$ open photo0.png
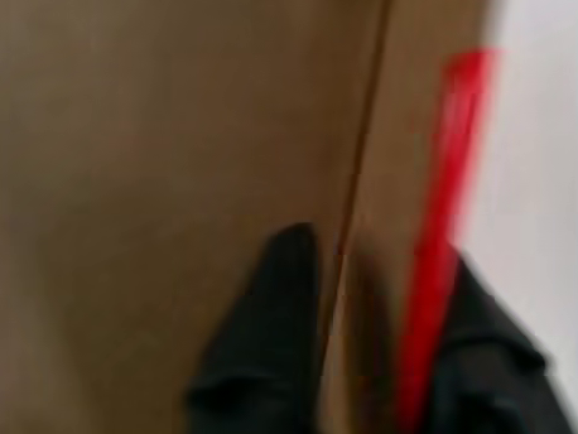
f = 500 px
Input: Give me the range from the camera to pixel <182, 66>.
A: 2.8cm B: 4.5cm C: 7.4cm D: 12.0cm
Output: D
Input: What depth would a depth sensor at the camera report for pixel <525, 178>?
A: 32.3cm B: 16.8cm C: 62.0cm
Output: B
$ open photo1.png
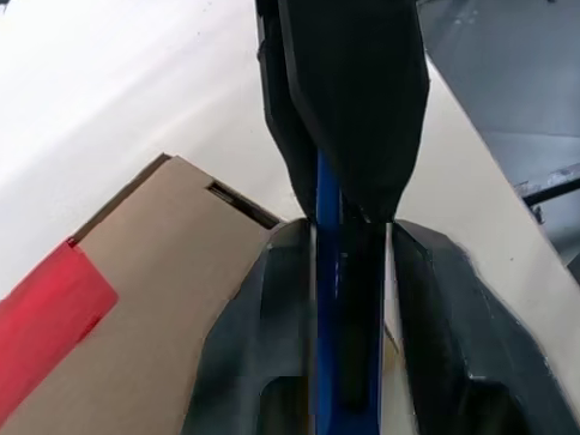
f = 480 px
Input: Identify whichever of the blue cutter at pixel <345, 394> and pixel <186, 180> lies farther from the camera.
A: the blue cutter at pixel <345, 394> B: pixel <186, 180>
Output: B
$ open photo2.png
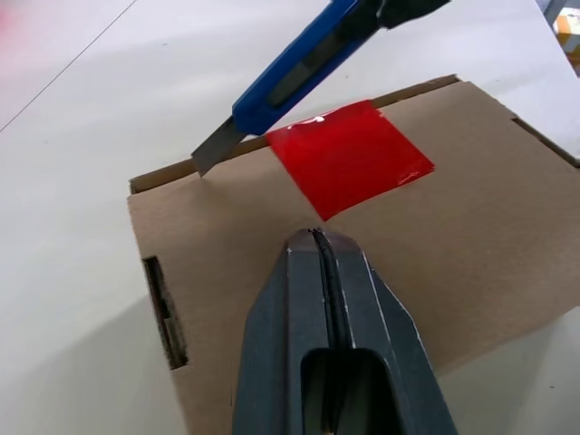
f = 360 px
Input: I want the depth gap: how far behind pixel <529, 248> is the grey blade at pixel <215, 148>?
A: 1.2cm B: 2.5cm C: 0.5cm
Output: B
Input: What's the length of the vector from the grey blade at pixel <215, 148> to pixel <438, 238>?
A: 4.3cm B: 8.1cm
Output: B
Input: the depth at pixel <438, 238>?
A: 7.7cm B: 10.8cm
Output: B
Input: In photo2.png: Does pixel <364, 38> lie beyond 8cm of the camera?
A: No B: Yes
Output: B
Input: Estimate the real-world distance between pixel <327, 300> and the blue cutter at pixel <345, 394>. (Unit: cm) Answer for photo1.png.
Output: 2.1cm
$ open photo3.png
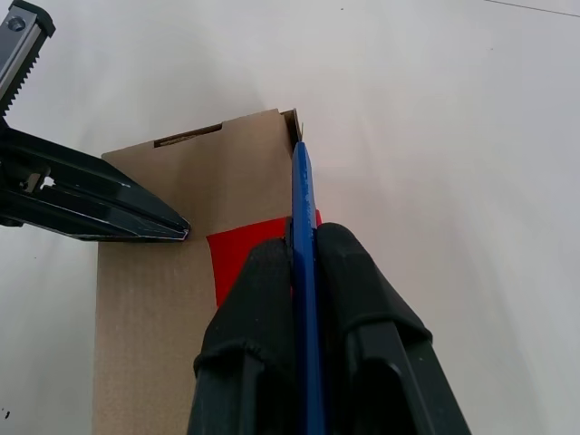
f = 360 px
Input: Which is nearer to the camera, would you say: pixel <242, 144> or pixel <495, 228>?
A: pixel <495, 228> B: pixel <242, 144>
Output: B
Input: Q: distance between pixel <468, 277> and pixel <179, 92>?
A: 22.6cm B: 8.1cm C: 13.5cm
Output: A
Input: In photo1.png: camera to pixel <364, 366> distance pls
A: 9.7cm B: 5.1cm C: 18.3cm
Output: A
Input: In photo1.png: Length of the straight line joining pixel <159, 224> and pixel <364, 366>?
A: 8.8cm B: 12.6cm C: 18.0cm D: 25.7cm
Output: A
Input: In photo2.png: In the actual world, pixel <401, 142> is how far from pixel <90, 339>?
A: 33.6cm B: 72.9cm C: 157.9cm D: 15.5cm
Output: D
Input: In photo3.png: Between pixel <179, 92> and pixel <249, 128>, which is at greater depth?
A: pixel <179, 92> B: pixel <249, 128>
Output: A
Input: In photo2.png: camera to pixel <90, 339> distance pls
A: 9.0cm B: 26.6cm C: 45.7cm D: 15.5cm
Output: D
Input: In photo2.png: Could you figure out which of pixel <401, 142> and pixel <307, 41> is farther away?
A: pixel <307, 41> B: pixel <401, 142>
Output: B
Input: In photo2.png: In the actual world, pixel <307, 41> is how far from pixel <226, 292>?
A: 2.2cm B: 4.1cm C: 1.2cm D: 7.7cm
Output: D
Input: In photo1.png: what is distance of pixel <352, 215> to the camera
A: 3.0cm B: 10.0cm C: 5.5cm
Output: B
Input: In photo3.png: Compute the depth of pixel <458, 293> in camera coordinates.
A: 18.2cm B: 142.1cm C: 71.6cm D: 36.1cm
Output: A
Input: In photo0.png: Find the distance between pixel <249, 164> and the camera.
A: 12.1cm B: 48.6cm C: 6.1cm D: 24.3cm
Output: A
